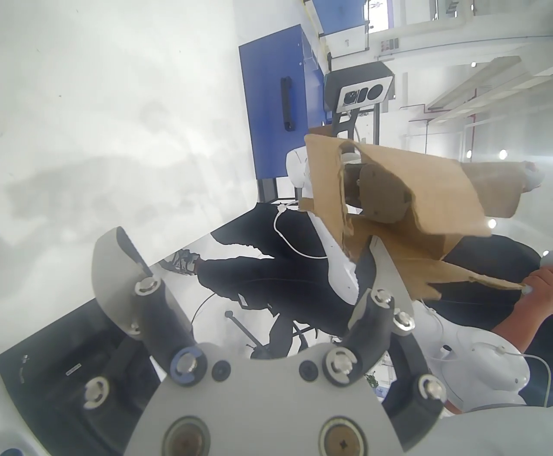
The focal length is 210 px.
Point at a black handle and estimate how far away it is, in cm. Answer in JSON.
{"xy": [285, 81], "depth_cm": 56.3}
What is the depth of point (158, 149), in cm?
32.3
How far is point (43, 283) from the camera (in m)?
0.20
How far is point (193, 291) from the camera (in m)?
1.31
